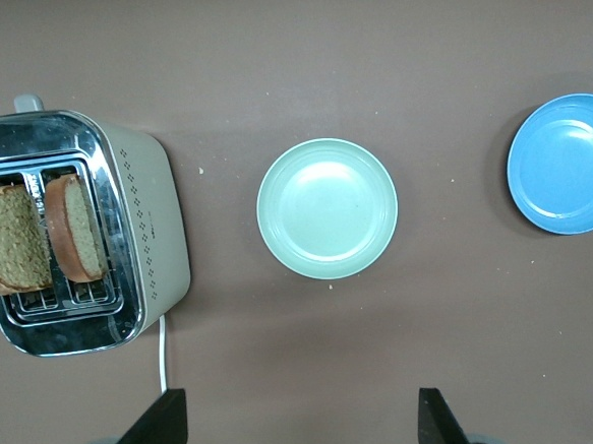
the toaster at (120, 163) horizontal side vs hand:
Left
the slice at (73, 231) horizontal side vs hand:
Left
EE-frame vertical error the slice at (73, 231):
Up by 61 mm
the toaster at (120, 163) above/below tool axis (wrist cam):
Up by 129 mm
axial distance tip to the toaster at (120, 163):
252 mm
